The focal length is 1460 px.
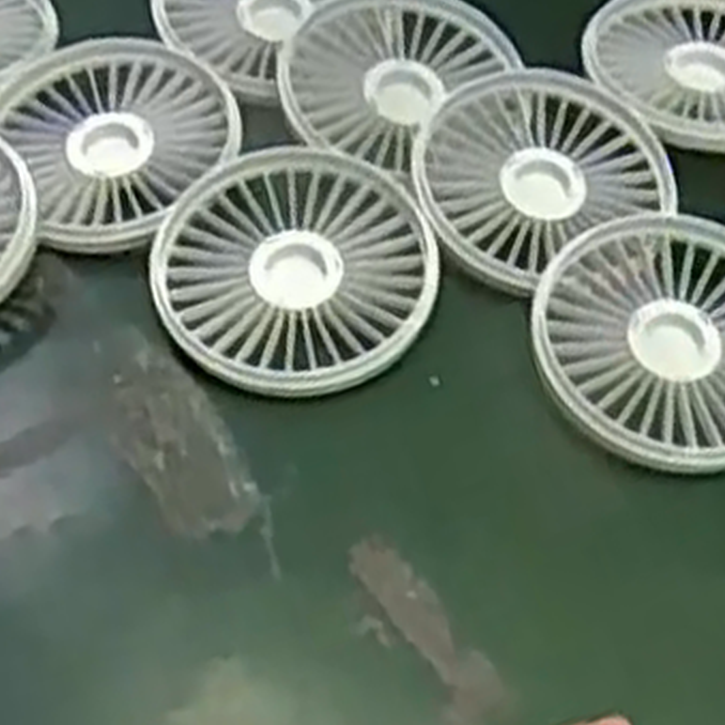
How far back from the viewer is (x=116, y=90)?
515 mm

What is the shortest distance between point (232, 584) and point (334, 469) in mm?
46

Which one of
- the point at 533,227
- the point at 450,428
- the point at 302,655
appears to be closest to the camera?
the point at 302,655

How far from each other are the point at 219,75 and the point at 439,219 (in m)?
0.098

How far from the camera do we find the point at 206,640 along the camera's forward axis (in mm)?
390

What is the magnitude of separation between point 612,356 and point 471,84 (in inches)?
4.56

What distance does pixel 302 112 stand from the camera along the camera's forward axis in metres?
0.507

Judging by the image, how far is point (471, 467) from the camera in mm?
420

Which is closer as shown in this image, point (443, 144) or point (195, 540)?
point (195, 540)

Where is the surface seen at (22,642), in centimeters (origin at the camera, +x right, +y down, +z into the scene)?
(-9.0, 7.5, 39.2)

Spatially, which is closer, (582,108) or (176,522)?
(176,522)

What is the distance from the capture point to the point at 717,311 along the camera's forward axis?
44.6cm

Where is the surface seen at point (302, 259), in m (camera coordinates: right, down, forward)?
(-0.019, -0.032, 0.461)

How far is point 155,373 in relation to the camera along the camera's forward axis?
447mm

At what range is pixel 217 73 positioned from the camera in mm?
504

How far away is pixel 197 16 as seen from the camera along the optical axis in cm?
53.6

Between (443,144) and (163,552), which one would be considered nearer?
(163,552)

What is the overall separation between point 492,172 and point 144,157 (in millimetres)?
117

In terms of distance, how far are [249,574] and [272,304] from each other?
92 millimetres

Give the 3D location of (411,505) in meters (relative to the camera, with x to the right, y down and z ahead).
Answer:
(0.014, 0.041, 0.412)

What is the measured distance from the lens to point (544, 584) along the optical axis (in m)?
0.397

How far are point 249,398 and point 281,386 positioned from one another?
11 mm

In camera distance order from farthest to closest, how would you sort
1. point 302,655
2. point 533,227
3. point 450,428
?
point 533,227
point 450,428
point 302,655
